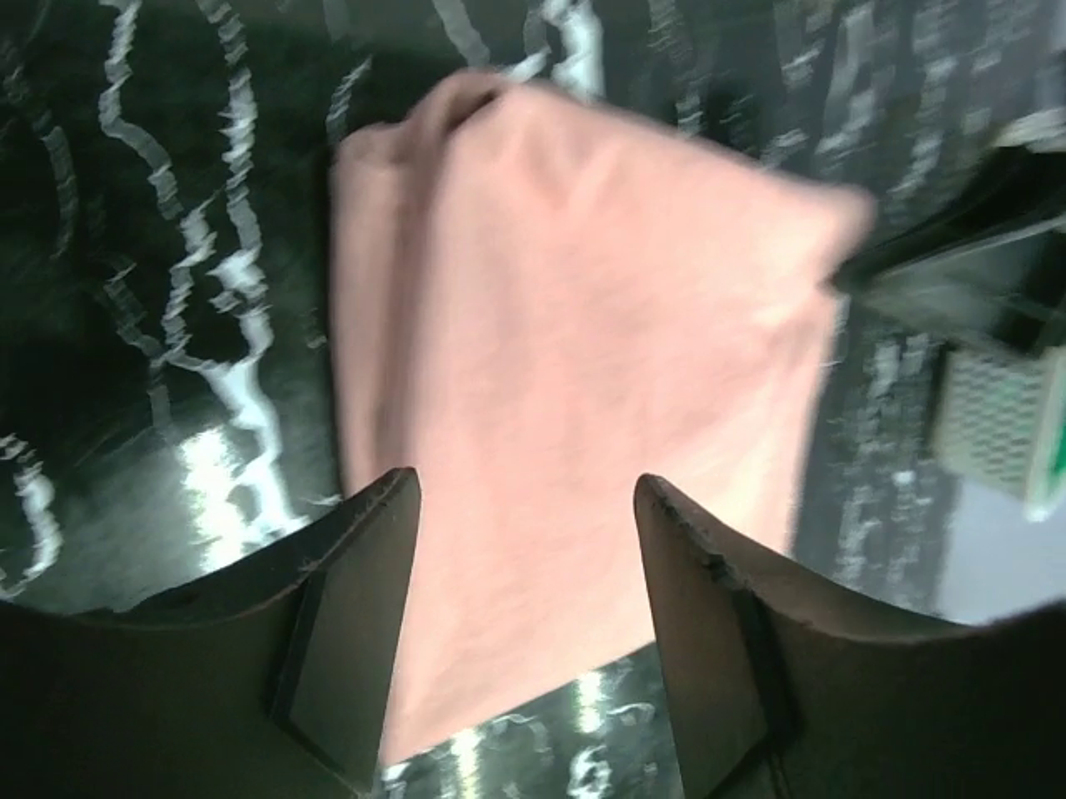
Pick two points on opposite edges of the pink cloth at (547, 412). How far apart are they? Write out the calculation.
True span: about 21.6 cm
Opposite edges: (471, 723), (621, 116)
Apparent span = sqrt((621 - 471)^2 + (723 - 116)^2) = 625 px
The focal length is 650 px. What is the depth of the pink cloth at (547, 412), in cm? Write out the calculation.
Distance = focal length * true span / apparent span = 650 * 21.6 / 625 = 22.5 cm
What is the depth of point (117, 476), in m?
0.16
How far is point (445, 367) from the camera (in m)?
0.19
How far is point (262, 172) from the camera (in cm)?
16.9
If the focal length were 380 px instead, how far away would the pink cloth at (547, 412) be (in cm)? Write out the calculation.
Distance = focal length * true span / apparent span = 380 * 21.6 / 625 = 13.1 cm
